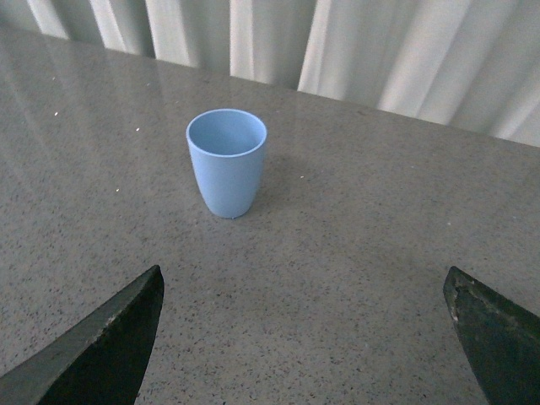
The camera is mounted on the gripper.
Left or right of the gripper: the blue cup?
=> For the blue cup, it's left.
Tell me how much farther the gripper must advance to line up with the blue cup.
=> Around 28.5 cm forward.
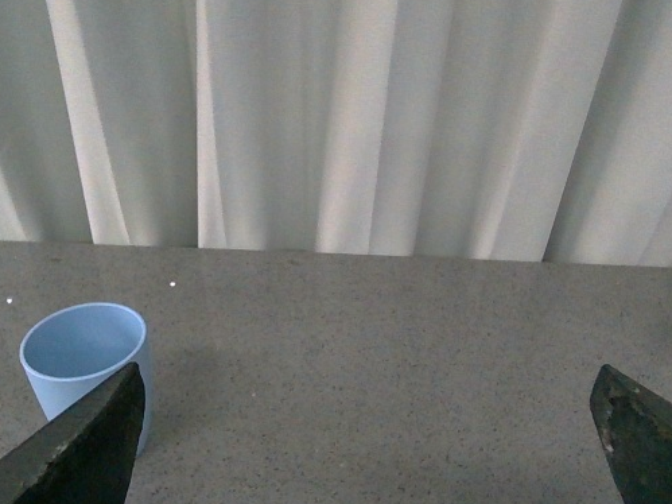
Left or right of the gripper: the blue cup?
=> For the blue cup, it's left.
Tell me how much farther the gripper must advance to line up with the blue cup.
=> Around 23.3 cm forward.
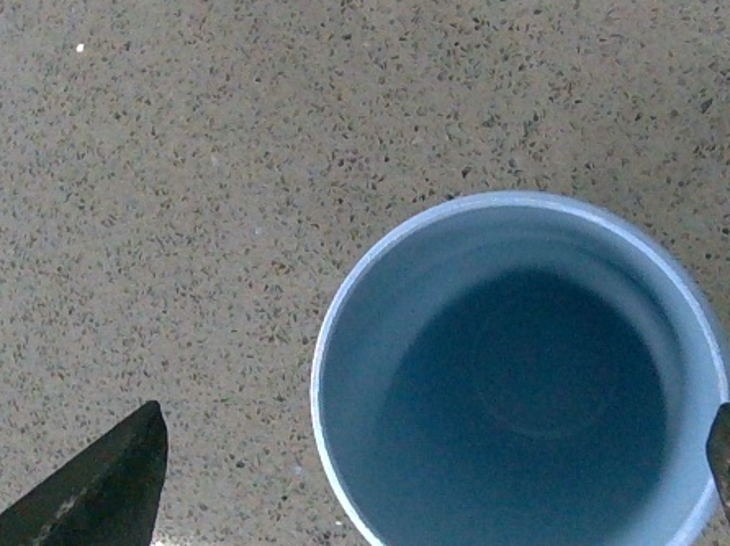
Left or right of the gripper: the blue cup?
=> For the blue cup, it's right.
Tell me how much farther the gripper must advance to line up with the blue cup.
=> Around 10.0 cm forward.
